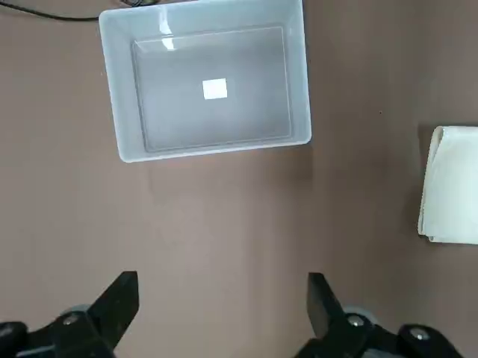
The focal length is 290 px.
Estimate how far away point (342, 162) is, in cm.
58.6
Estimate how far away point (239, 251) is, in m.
0.610
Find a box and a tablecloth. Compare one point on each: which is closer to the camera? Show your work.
Box: pixel (111, 89), depth ≈ 47.1 cm
Tablecloth: pixel (452, 187), depth ≈ 58.2 cm
Compare the depths: 47.1 < 58.2
Closer: box
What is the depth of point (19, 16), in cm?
54.6
